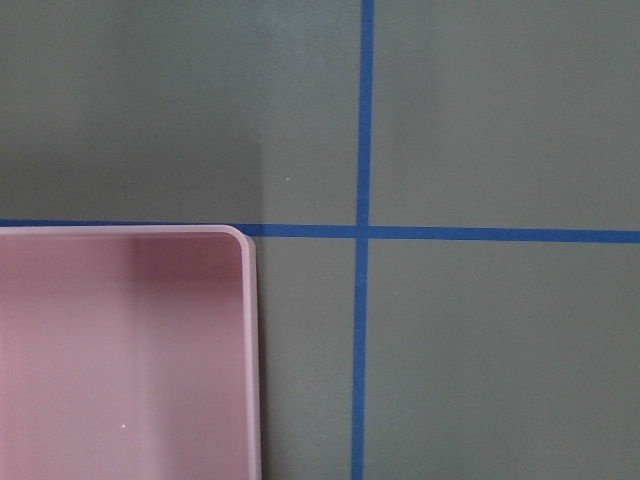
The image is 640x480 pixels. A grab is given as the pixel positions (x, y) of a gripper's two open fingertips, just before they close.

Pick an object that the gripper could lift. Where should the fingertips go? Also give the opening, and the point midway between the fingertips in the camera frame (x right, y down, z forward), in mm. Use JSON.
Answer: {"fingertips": [[196, 209], [240, 256]], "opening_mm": 47, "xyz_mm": [-75, -4, 339]}

